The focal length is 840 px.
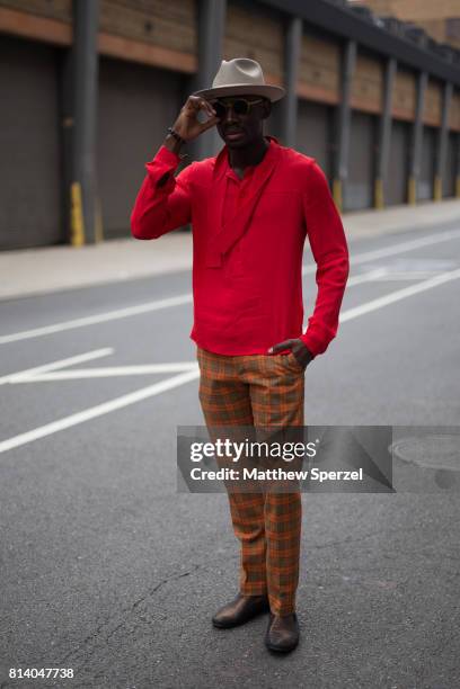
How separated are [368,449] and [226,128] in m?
3.29

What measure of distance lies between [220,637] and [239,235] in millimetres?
1539

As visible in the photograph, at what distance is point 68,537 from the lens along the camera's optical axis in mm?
4184

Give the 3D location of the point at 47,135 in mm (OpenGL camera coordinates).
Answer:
(-4591, 5273, -21234)

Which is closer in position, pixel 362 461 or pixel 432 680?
pixel 432 680

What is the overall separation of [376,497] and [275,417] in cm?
193

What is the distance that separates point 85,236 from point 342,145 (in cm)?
1735

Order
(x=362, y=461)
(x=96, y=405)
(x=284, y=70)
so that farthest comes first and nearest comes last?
(x=284, y=70) → (x=96, y=405) → (x=362, y=461)

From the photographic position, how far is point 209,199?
3098 millimetres

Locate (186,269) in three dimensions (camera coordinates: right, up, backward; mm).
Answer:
(-904, 1561, -17531)

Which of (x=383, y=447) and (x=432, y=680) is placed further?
(x=383, y=447)

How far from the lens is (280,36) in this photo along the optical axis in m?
30.7

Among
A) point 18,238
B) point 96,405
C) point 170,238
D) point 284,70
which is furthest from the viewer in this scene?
point 284,70

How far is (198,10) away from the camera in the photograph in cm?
2538

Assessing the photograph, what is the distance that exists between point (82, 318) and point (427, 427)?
20.5ft

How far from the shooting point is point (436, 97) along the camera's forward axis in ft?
162

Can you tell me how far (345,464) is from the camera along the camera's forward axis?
5.38 meters

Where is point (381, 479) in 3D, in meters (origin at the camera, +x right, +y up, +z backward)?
(0.92, -0.82, -5.11)

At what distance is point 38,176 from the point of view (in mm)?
21141

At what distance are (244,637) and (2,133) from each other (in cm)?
1841

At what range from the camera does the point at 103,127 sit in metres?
23.0

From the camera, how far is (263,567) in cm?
341

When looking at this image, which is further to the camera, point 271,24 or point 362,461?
point 271,24
